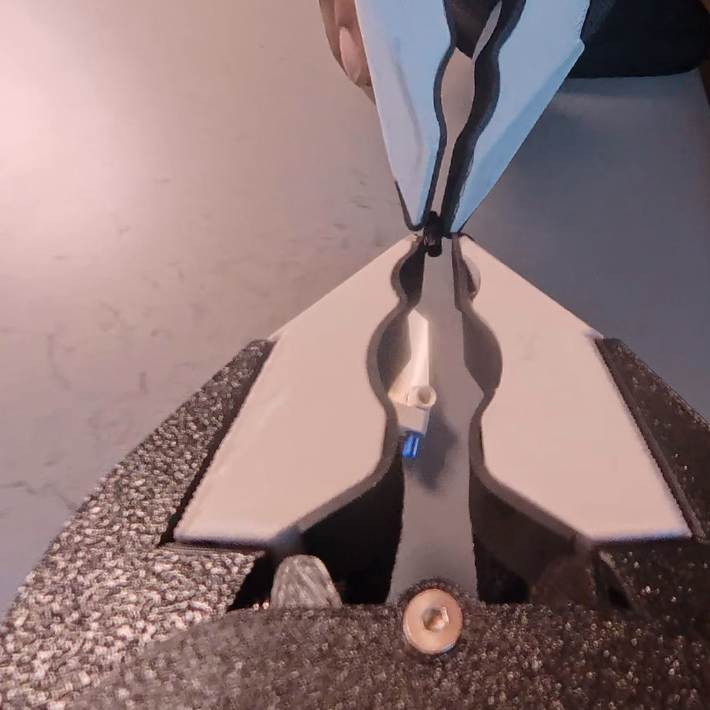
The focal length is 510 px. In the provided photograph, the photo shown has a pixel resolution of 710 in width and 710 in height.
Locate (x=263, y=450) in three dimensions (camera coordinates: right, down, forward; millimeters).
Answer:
(-12, 13, 81)

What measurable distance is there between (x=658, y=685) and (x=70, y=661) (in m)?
0.058

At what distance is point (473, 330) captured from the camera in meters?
0.104

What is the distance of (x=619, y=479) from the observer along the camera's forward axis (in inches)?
2.68

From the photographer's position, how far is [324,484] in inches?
2.93

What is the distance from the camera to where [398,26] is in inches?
4.75

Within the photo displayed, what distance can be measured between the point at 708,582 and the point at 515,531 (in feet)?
0.079

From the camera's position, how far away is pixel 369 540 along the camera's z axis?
0.077m

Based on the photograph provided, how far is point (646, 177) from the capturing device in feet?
0.768

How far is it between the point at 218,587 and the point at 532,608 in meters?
0.035

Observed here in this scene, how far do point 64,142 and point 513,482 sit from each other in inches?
8.50

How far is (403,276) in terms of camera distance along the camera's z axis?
0.392 feet

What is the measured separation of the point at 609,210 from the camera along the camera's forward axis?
0.224m

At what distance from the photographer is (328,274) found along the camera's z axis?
19.9cm

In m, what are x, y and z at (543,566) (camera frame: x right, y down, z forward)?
(0.026, 0.029, 0.071)

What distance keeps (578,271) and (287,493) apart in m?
0.181

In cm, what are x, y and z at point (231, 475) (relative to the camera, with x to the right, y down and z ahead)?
(-1.6, 1.6, 7.8)
